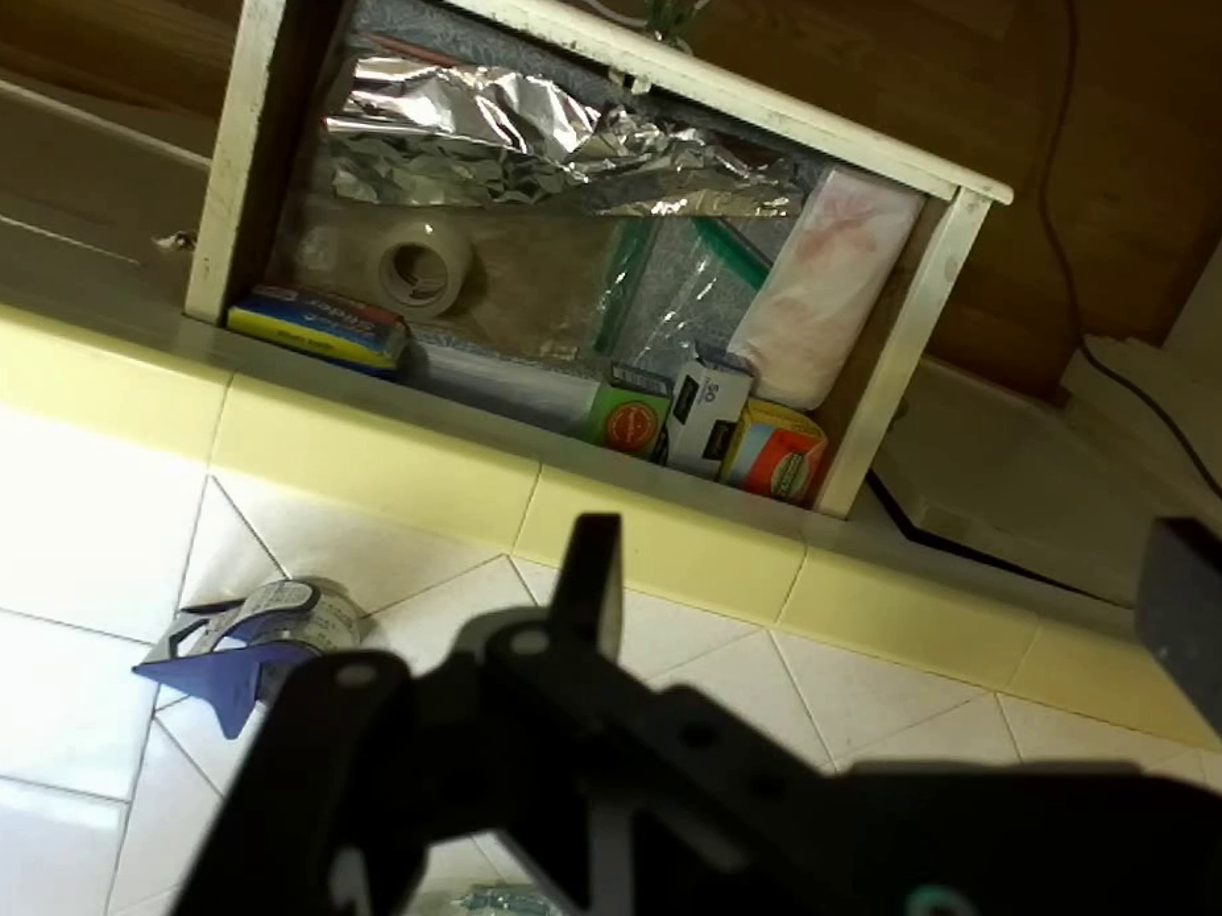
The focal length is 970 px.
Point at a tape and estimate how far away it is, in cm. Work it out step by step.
Pixel: (426, 252)
Edges: (423, 219), (423, 319)
Size in the image = 319 − 219 = 100 px
Actual size ≈ 6.3 cm
Distance = focal length × actual size / size in the image = 970 × 6.3 / 100 = 61.1 cm
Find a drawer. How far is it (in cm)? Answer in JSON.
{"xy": [800, 133], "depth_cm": 55.6}
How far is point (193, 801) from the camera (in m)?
0.56
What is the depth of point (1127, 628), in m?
0.62
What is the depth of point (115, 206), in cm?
69.1
